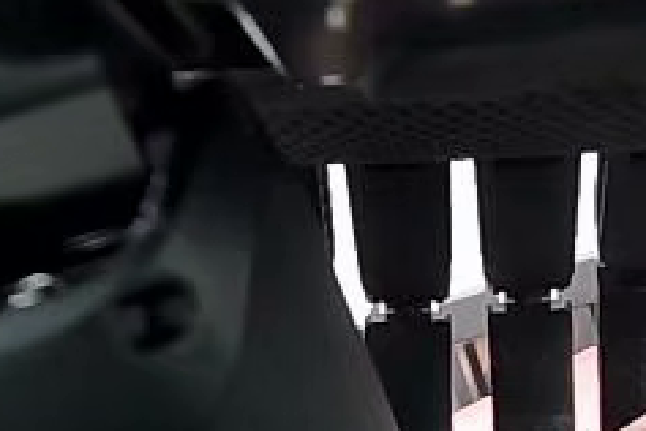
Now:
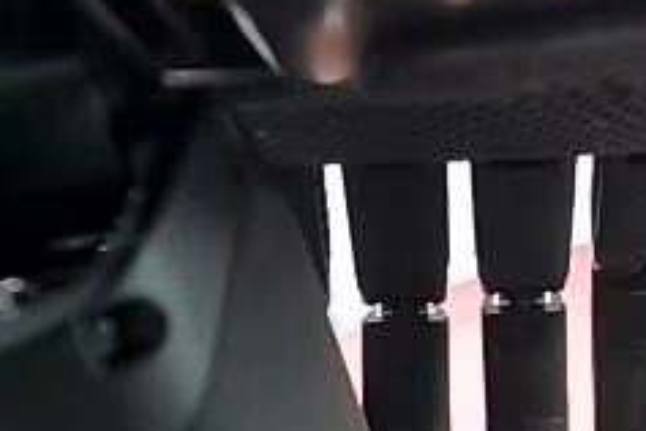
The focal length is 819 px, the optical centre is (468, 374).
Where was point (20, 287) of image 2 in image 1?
on the gripper
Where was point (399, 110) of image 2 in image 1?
on the gripper
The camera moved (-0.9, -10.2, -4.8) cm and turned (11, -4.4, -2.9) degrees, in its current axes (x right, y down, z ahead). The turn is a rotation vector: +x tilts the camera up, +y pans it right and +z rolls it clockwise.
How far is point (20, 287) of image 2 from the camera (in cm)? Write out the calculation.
Match in image 1: it moves with the camera, so can't triangulate
Depth ≈ 4.8 cm
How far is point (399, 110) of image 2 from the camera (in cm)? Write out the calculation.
Match in image 1: it moves with the camera, so can't triangulate
Depth ≈ 7.1 cm
